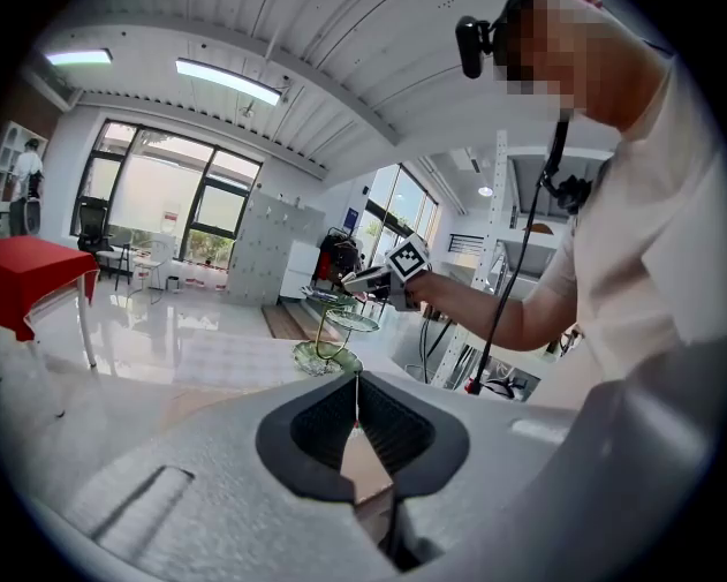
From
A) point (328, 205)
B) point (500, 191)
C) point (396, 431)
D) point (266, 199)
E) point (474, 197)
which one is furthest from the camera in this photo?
point (474, 197)

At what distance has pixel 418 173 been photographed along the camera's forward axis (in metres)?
4.835

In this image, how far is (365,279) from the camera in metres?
0.383

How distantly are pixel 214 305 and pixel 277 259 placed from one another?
1.235 m

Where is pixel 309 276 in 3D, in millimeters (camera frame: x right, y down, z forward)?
(-989, -273, 3090)

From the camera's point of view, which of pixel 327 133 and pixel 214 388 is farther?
pixel 327 133

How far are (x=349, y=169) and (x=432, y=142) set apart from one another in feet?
5.147

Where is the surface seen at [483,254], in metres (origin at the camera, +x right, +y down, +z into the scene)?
(0.468, -0.142, 0.597)

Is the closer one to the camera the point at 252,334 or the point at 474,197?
the point at 252,334

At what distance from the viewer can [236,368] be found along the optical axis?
407 millimetres

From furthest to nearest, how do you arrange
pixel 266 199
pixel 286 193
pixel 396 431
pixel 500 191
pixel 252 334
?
pixel 286 193, pixel 266 199, pixel 252 334, pixel 500 191, pixel 396 431

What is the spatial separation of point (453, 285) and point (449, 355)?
43.2 centimetres

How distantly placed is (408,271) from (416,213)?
607.7 centimetres

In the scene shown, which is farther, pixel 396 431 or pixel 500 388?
pixel 500 388

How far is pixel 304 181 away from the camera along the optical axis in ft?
9.685

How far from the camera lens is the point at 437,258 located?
6237 millimetres

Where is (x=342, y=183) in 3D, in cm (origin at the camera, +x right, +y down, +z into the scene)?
(-44.9, -235.9, 344.4)

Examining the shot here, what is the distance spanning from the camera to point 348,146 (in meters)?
2.238

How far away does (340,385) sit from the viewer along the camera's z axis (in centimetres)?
8.5

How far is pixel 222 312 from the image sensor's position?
2.071 meters

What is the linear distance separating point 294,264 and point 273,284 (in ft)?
1.631

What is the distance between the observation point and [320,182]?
3.149 m

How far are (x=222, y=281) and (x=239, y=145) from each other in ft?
7.874
